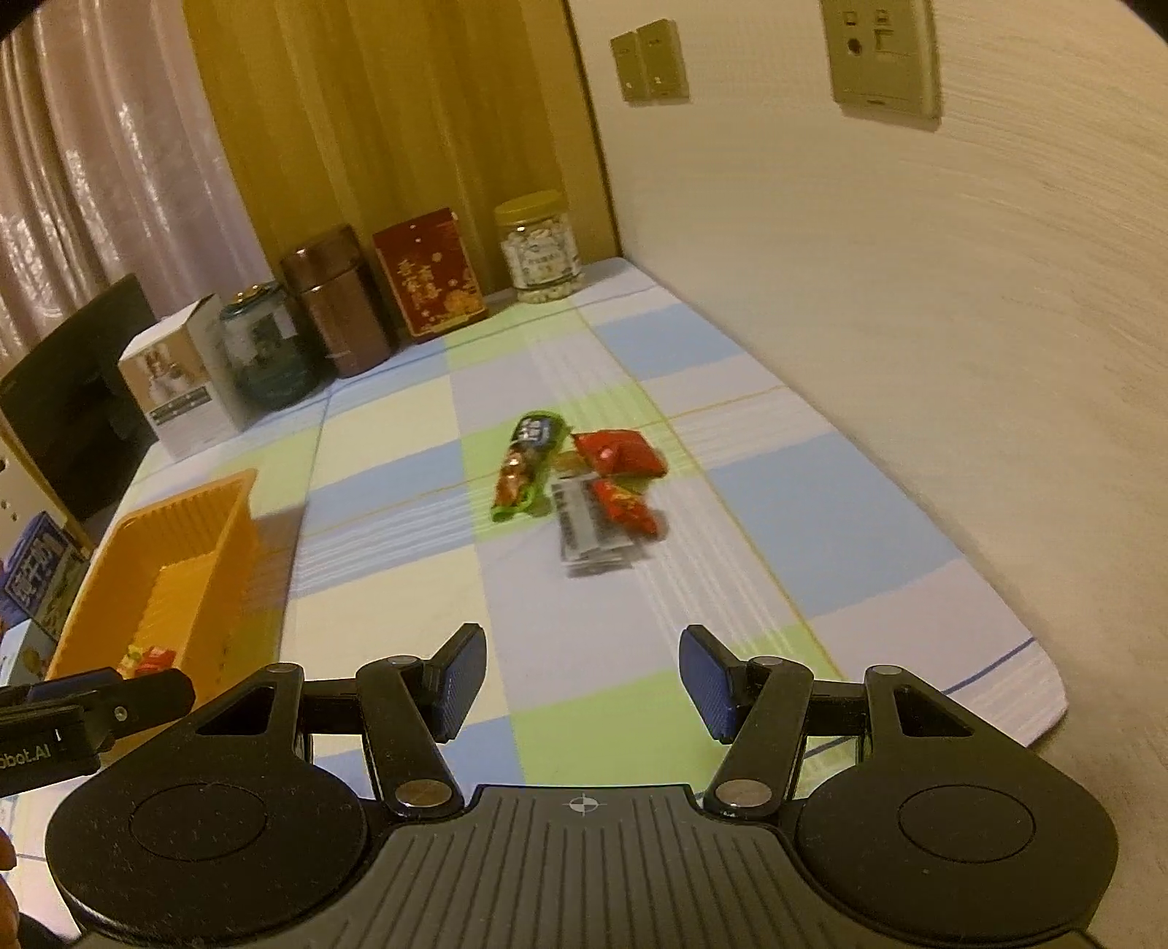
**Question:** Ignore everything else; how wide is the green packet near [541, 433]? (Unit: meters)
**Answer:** 0.036 meters.

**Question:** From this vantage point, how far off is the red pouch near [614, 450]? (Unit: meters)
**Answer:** 0.376 meters.

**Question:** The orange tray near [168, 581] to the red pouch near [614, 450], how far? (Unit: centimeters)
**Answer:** 47.1 centimeters.

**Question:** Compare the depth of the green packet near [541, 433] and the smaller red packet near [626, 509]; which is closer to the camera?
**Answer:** The smaller red packet.

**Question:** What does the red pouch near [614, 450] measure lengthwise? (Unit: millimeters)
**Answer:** 57 millimeters.

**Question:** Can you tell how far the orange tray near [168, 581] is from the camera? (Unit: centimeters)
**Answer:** 44.6 centimeters.

